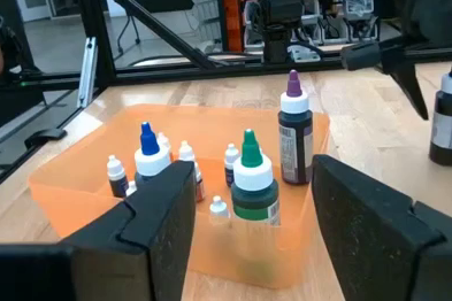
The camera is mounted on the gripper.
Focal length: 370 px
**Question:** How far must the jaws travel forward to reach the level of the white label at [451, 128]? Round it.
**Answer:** 25 centimeters

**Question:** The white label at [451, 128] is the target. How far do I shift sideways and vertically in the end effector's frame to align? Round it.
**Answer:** 23 centimeters to the right, then 10 centimeters down

